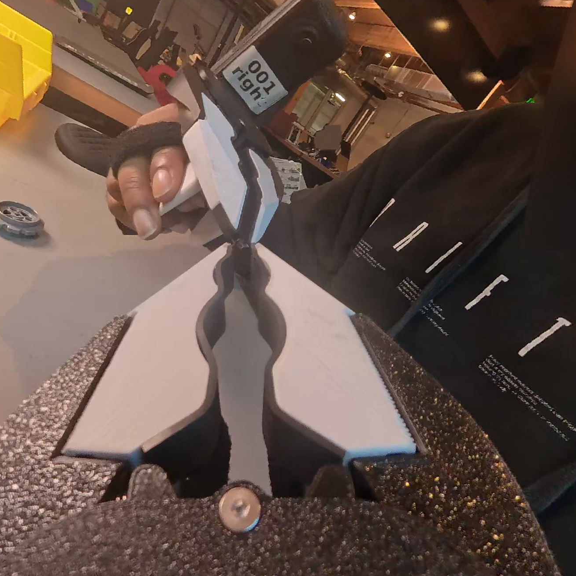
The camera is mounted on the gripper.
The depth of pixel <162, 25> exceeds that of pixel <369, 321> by 178.0 inches.
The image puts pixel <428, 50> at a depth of 167.5 inches.
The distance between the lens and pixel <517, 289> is 10.7 inches.
